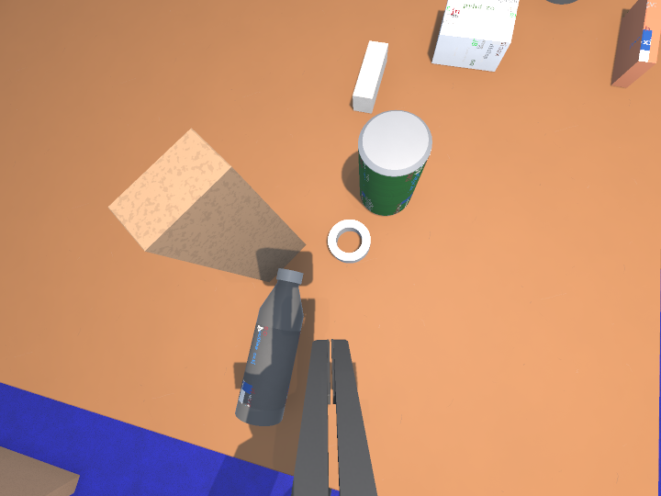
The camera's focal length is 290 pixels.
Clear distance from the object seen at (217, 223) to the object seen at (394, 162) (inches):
3.6
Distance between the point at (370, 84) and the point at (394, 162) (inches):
7.3
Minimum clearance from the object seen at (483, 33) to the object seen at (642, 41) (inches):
5.6
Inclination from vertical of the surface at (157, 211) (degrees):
90
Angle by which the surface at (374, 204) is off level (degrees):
90
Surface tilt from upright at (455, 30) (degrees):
89
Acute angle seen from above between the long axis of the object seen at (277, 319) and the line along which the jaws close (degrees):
77
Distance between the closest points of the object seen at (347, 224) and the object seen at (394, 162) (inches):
0.9
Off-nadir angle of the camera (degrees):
13
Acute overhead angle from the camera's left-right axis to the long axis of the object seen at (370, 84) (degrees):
74
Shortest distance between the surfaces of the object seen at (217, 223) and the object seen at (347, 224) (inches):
1.2
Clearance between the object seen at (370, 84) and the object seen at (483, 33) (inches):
2.5
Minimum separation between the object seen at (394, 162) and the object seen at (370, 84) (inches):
3.3
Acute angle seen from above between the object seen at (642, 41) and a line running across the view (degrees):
73
